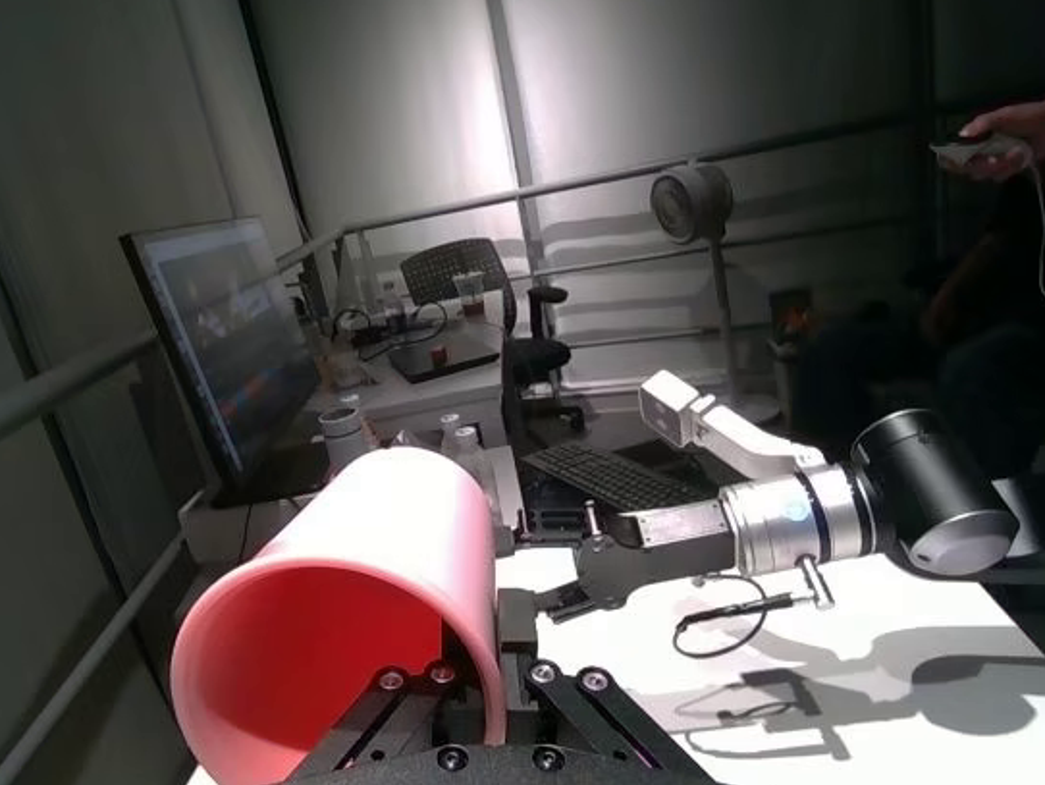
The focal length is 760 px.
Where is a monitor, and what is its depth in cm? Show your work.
Location: (207, 278)
Edge pixels: (189, 227), (273, 444)
Size in the image = sqrt((273 - 189)^2 + (444 - 227)^2) = 233 px
Real size: about 34.9 cm
Distance from the camera = focal length * real size / size in the image = 760 * 34.9 / 233 = 113.8 cm
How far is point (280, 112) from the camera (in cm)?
322.6
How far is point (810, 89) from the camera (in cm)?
281.0
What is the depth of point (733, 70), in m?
2.84
